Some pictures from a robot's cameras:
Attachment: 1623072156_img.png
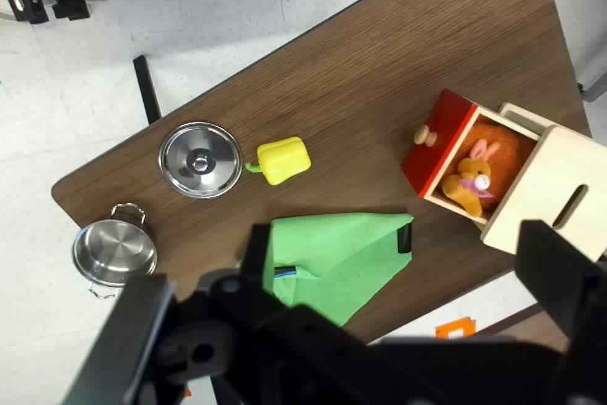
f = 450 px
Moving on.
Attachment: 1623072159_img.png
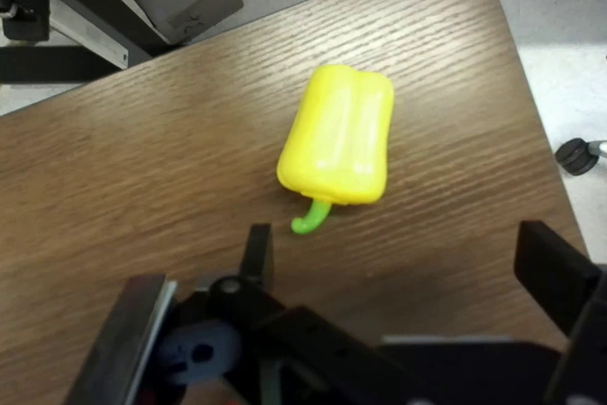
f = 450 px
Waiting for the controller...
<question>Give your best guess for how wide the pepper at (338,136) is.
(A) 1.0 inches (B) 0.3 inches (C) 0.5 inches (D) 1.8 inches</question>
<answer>(D) 1.8 inches</answer>
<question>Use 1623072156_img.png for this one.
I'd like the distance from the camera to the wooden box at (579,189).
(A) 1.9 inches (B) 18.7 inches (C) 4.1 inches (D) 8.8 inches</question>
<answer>(B) 18.7 inches</answer>
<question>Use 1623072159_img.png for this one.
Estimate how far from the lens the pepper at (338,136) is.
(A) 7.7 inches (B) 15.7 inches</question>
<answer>(A) 7.7 inches</answer>
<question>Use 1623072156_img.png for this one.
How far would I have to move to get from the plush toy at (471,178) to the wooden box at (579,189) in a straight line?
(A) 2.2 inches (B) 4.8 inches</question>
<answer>(B) 4.8 inches</answer>
